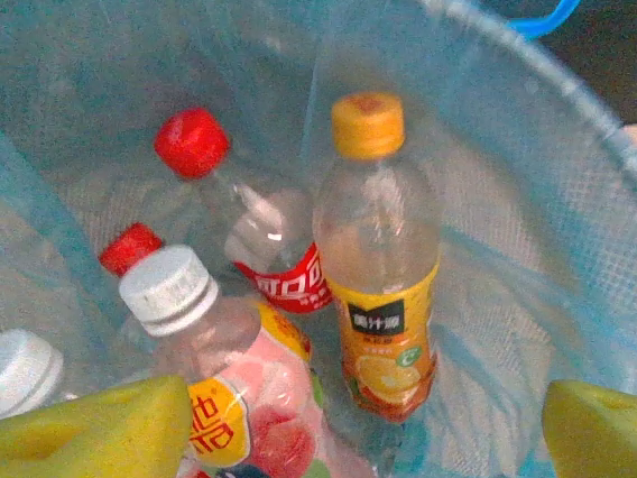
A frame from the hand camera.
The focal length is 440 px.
If you cropped inward from the left edge of this photo, which would be cut off first, the orange juice bottle near (377, 222) or the red-capped bottle near (260, 209)?
A: the orange juice bottle
B: the red-capped bottle
=> B
Scanning the photo from the right edge inward, does the orange juice bottle near (377, 222) show up later than the red-capped bottle near (260, 209)?
A: no
B: yes
=> A
